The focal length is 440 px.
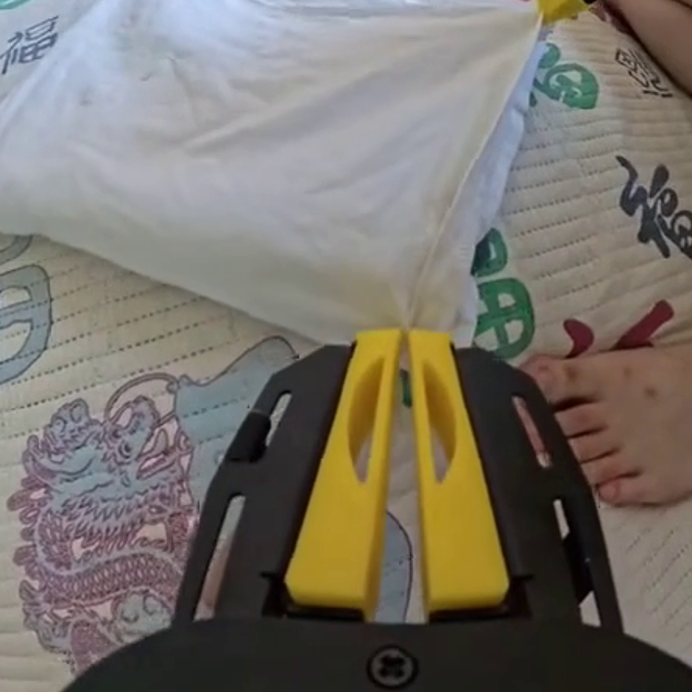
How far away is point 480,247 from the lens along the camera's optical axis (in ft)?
0.723

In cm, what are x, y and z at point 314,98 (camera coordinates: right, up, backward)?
(-2.1, 13.8, -22.3)

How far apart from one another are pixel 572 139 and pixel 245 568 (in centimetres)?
29.5

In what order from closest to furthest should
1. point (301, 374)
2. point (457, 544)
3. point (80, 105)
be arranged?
point (457, 544) < point (301, 374) < point (80, 105)

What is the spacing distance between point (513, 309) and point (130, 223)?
19.8cm

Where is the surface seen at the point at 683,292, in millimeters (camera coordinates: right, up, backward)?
(218, 33, -228)

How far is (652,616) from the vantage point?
6.87 inches

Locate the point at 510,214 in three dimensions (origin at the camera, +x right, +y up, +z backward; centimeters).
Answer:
(9.1, 7.4, -22.6)

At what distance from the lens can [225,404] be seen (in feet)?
0.630

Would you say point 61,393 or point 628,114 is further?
point 628,114

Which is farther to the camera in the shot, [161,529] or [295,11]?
[295,11]

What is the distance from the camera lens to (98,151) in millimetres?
201

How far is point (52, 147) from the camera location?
7.94 inches

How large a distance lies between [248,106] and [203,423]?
0.168m

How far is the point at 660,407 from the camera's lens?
0.201m

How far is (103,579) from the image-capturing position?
0.166m

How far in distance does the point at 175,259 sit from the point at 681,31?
0.447m

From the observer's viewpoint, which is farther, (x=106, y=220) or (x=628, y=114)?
(x=628, y=114)

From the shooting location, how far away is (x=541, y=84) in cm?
25.2

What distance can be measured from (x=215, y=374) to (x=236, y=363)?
1.1 centimetres

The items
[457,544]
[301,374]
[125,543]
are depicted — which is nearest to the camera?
[457,544]

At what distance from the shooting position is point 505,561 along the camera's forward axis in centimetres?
6.3

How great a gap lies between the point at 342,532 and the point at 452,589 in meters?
0.021
